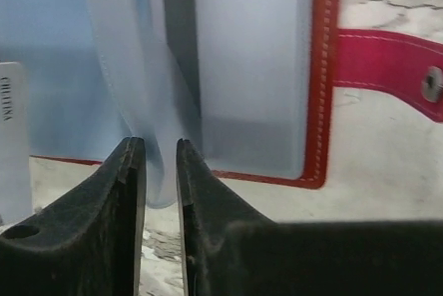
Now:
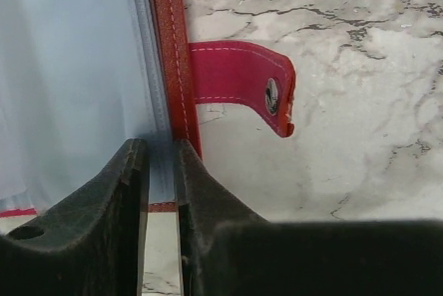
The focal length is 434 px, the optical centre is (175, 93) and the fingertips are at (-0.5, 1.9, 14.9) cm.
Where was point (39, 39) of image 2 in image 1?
[200, 9]
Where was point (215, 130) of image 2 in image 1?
[347, 114]
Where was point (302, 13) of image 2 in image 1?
out of view
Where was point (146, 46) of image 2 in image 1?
[298, 27]
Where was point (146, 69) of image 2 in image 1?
[294, 48]
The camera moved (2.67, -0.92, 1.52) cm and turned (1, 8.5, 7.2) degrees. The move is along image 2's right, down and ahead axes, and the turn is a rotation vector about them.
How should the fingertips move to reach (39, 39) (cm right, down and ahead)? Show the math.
Match in image 1: (200, 9)
Lens distortion: small
Without the rotation = (200, 9) rotated by (-1, -8.5, -7.2) degrees = (125, 18)
Disparity in x = 125 - 39 = 86 px
Pixels from centre = 125 - 175 = -50 px
Depth = (focal length * move right - pixels from centre * move ahead) / disparity = (434 * 2.67 - (-50) * 1.52) / 86 = (1158.78 - (-76)) / 86 = 1234.78 / 86 = 14.4 cm
Right of the camera = (x - centre x) * depth / focal length = (39 - 175) * 14.4 / 434 = -4.5 cm
Down from the camera = (y - centre y) * depth / focal length = (39 - 93) * 14.4 / 434 = -1.8 cm
From the fingertips = (right, down, depth) - fingertips = (-4.5, -1.8, 14.4) - (-0.5, 1.9, 14.9) = (-4.0, -3.7, -0.5) cm
Between the fingers? no
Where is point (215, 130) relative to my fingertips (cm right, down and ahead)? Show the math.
Match in image 1: (347, 114)
Lens distortion: small
Without the rotation = (347, 114) rotated by (-1, -8.5, -7.2) degrees = (278, 104)
Disparity in x = 278 - 215 = 63 px
Pixels from centre = 278 - 175 = 103 px
Depth = (focal length * move right - pixels from centre * move ahead) / disparity = (434 * 2.67 - 103 * 1.52) / 63 = (1158.78 - 156.56) / 63 = 1002.22 / 63 = 15.9 cm
Right of the camera = (x - centre x) * depth / focal length = (215 - 175) * 15.9 / 434 = 1.5 cm
Down from the camera = (y - centre y) * depth / focal length = (130 - 93) * 15.9 / 434 = 1.4 cm
From the fingertips = (right, down, depth) - fingertips = (1.5, 1.4, 15.9) - (-0.5, 1.9, 14.9) = (2.0, -0.5, 1.0) cm
Between the fingers? maybe
